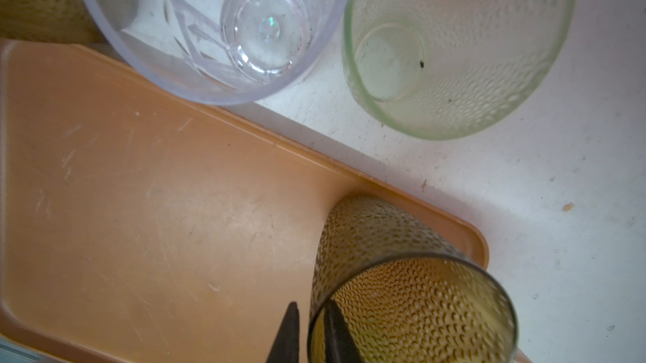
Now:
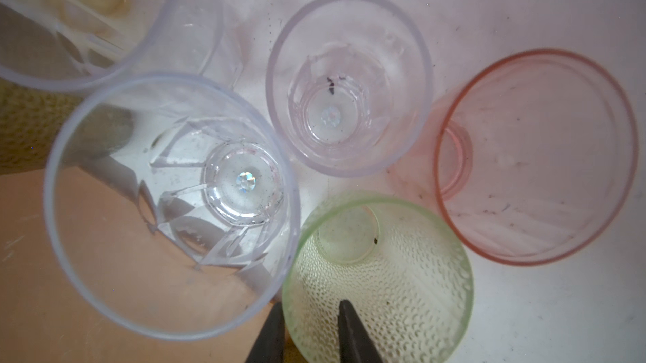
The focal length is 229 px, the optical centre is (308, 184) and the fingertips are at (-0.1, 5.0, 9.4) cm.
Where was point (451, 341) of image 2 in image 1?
[545, 62]
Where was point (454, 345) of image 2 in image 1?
[547, 66]
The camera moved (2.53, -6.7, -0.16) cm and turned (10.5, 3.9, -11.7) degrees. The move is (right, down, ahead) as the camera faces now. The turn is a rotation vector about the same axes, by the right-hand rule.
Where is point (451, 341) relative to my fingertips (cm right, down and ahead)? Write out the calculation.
Match in image 1: (545, 62)
Lens distortion: small, but non-square pixels can throw off triangulation
Depth ≈ 8.9 cm
Right of the camera ≈ 5.6 cm
Down from the camera ≈ 5.8 cm
From the fingertips = (right, down, depth) − fingertips = (5.6, 5.8, 8.9) − (-0.1, 5.0, 9.4) = (5.7, 0.8, -0.5) cm
Would closing now pinch that exact spot? no
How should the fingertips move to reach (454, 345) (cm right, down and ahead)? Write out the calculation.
Match in image 1: (547, 66)
Lens distortion: small, but non-square pixels can throw off triangulation
Depth ≈ 8.8 cm
Right of the camera ≈ 5.7 cm
Down from the camera ≈ 5.9 cm
From the fingertips = (right, down, depth) − fingertips = (5.7, 5.9, 8.8) − (-0.1, 5.0, 9.4) = (5.8, 0.9, -0.6) cm
Would closing now pinch that exact spot? no
